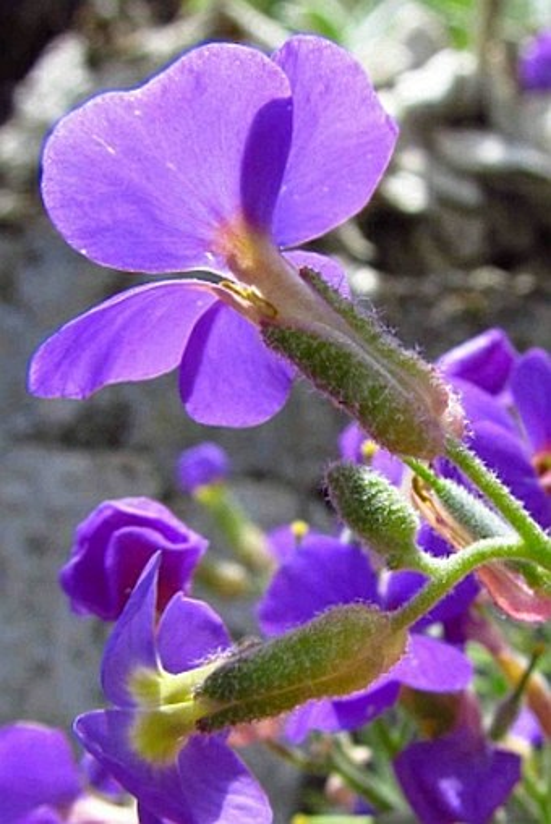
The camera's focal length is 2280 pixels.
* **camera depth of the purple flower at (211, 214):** 3.5 in.
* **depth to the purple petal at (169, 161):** 3.3 in.
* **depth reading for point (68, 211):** 3.3 in.
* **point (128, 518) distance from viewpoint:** 3.8 in.
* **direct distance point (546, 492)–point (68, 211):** 1.1 in.
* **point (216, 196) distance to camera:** 3.4 in.
